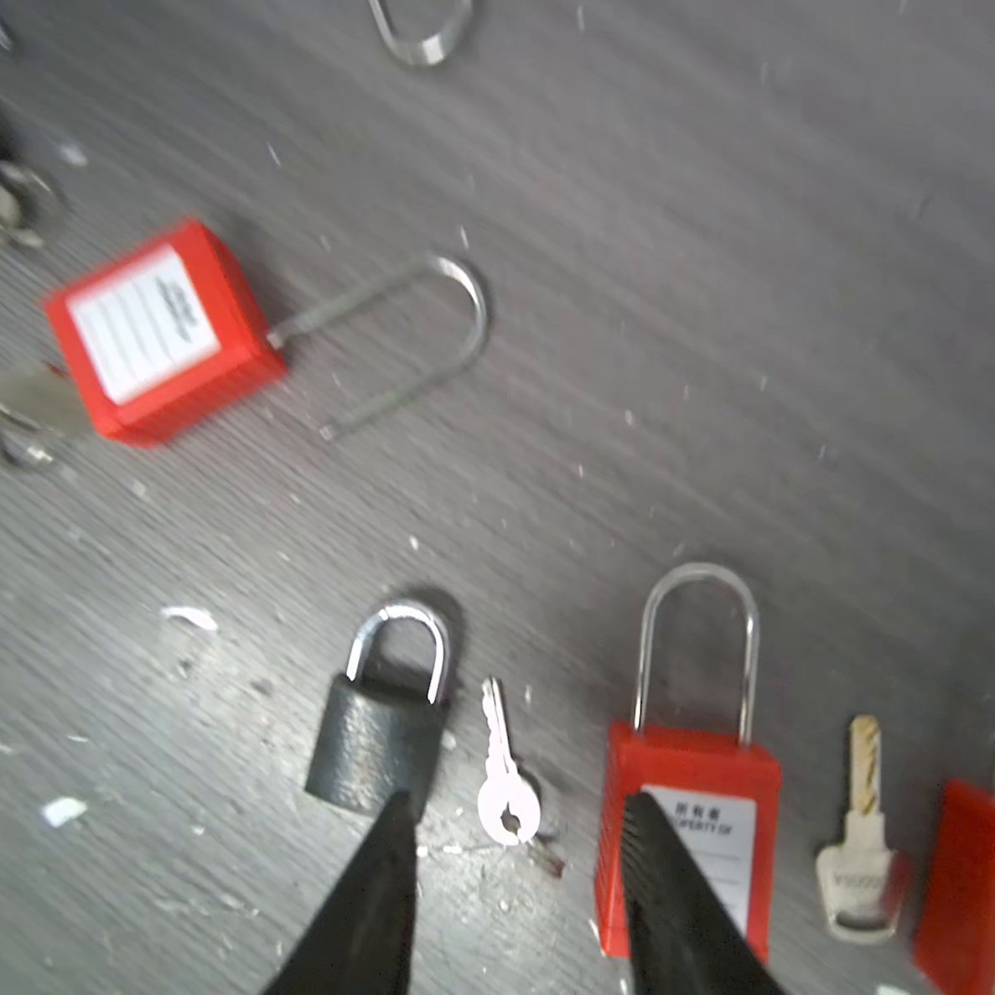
Laterally, the small black padlock located at column 378, row 741 lies away from the gripper tips by 3.5 cm left.
Only counting the approach direction, the key located at column 506, row 800 is forward of the fingertip plane by 4.0 cm.
The red padlock located at column 713, row 779 has a depth from the camera of 13.2 cm.
Projected onto the approach axis, the distance from the fingertips to the small black padlock located at column 378, row 741 comes to 4.0 cm.
